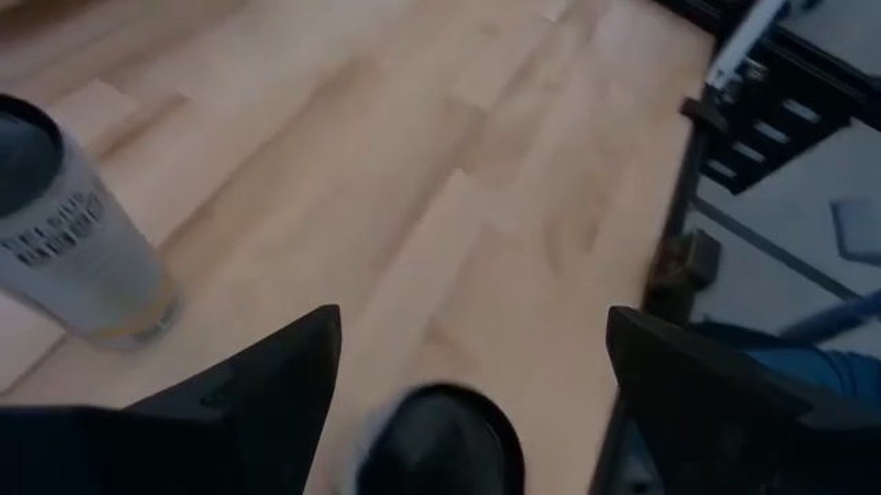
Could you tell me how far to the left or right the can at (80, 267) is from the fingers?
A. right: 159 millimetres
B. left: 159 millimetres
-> B.
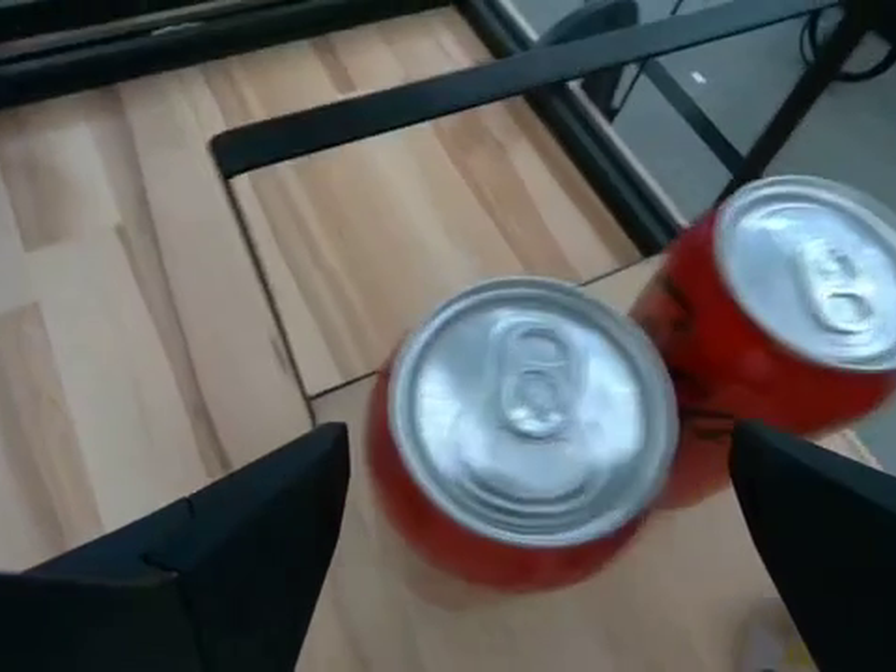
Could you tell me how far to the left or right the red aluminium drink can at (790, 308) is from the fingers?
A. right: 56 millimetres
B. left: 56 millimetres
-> A.
